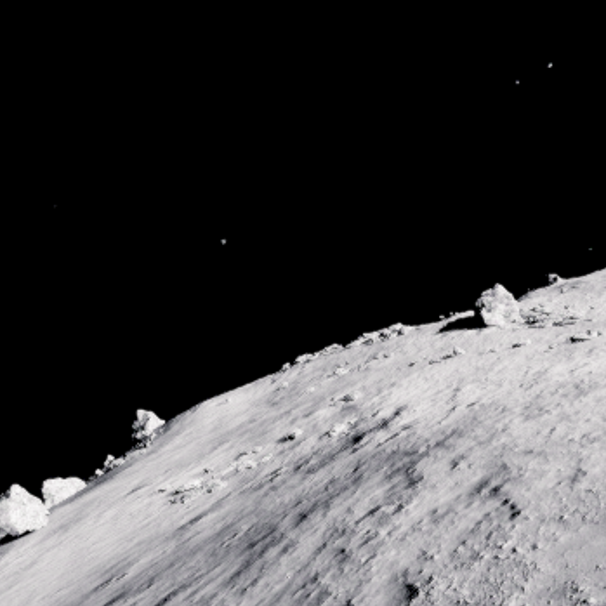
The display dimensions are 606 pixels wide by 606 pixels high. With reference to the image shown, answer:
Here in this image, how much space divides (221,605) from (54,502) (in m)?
41.3

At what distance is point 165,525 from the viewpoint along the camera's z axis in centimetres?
2099

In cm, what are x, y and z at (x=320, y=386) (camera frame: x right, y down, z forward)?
(146, 677, 4260)

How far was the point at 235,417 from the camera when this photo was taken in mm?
44595

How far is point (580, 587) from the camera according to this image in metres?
4.76

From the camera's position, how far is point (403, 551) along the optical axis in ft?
25.7

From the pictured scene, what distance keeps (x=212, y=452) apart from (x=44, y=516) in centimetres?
882

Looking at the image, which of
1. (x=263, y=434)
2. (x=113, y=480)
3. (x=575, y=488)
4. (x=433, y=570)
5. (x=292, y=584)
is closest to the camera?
(x=433, y=570)

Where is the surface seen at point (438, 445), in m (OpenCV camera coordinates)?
(3.63, 3.87, 14.10)

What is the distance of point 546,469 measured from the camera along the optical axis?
8.64 meters

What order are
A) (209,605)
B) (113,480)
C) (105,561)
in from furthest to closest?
(113,480) → (105,561) → (209,605)

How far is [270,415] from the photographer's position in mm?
37888

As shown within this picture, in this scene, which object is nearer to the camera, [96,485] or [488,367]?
[488,367]

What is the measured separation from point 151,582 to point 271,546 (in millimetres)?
4000

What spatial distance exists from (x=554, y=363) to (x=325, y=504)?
1560 cm

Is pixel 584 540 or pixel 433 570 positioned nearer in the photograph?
pixel 584 540

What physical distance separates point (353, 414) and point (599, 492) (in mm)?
22025

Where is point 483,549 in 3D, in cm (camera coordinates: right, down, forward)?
(238, 328, 668)

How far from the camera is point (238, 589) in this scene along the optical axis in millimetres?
9752

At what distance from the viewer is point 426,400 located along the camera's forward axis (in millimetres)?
25580

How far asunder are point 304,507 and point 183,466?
1891 cm

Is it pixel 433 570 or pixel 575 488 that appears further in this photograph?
pixel 575 488

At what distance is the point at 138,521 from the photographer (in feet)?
76.0
